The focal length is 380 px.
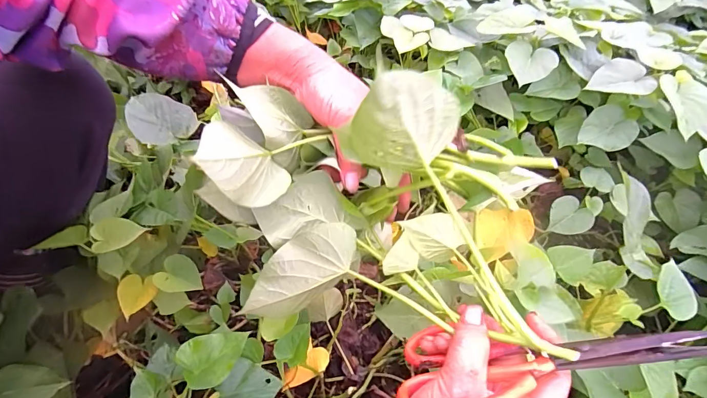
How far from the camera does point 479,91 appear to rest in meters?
0.617

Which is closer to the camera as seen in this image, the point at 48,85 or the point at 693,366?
the point at 48,85

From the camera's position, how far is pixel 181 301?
511mm

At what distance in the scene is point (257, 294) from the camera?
0.319m

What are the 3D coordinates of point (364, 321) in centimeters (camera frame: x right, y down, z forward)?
(1.8, 19.9, 62.5)

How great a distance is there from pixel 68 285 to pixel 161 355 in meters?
0.166

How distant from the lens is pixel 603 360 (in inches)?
9.17

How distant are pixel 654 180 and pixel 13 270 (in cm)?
95.5

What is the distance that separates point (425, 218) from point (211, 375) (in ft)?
0.784

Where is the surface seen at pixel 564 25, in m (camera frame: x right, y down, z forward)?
(0.329, -0.270, 0.599)

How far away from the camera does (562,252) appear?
0.504m

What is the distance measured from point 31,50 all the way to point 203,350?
277 millimetres

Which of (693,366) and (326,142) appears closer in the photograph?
(326,142)

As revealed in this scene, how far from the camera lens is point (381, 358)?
56.0 cm

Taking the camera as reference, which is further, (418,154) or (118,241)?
(118,241)

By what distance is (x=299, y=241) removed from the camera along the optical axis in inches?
12.25

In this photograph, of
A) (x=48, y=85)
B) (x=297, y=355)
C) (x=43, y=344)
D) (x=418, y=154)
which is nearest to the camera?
(x=418, y=154)

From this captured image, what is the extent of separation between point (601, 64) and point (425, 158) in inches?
18.75

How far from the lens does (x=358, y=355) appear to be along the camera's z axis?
57.9 cm

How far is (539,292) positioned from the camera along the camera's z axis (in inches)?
14.13

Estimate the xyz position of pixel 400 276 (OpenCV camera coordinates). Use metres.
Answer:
(0.038, 0.062, 0.308)

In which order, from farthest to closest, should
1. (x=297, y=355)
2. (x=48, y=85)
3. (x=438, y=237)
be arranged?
(x=297, y=355) → (x=48, y=85) → (x=438, y=237)

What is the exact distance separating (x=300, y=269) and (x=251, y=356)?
152mm
